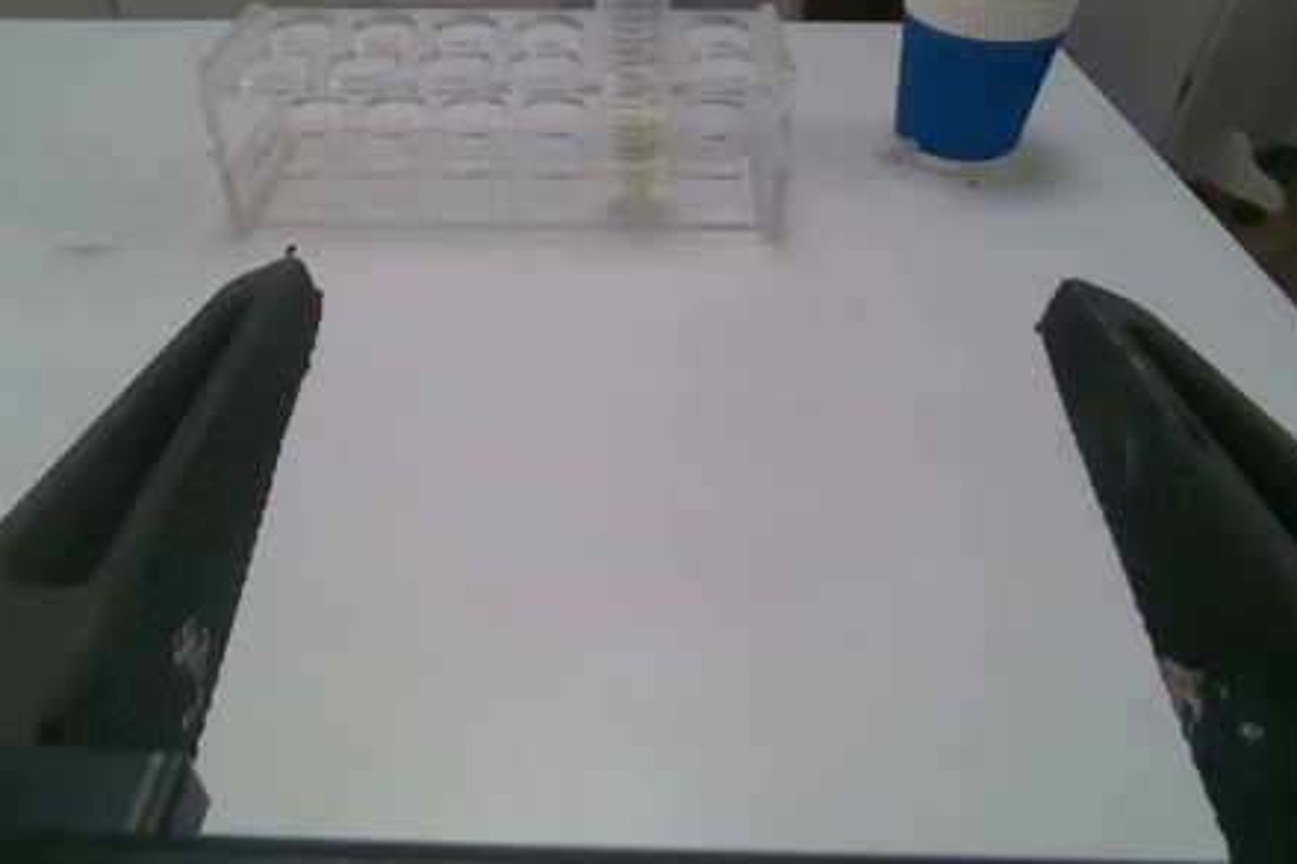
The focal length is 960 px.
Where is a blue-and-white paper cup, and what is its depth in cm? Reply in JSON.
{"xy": [983, 33], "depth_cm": 40.8}
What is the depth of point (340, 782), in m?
0.235
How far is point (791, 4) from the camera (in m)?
1.237
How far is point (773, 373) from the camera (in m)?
0.348
